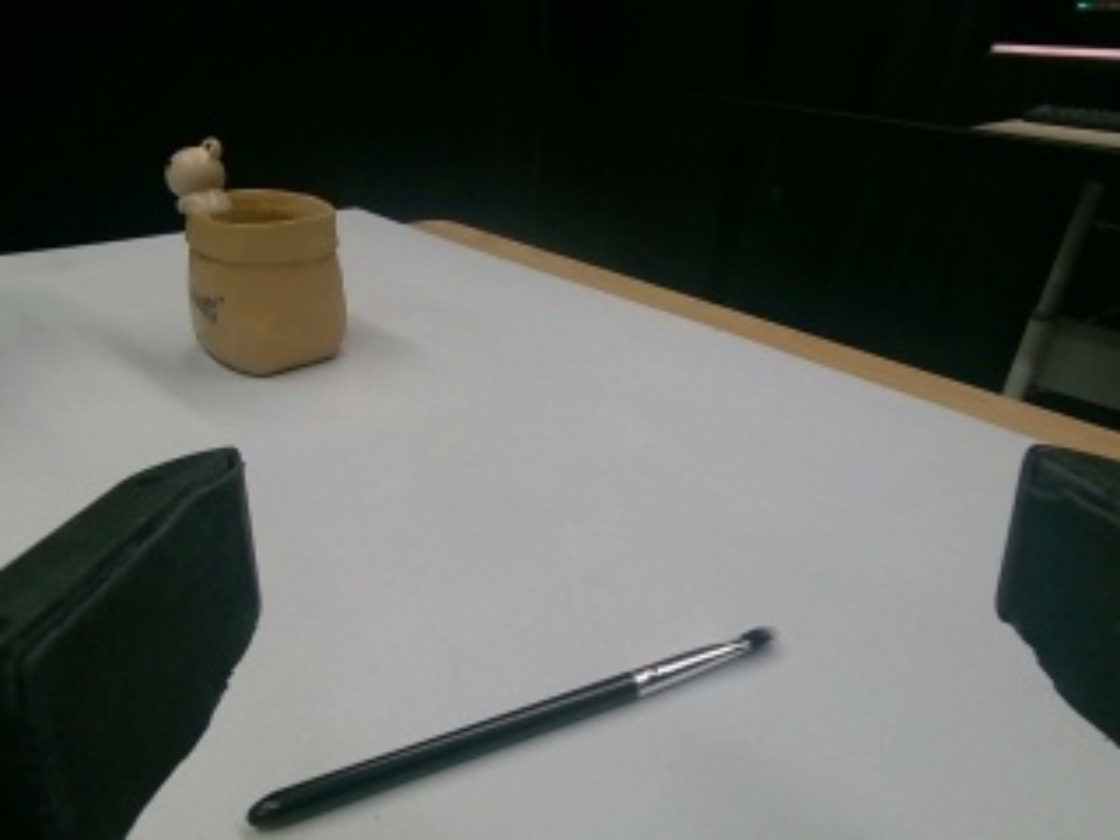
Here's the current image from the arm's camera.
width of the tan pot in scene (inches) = 3
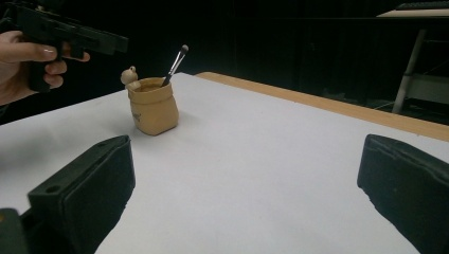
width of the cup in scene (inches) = 3
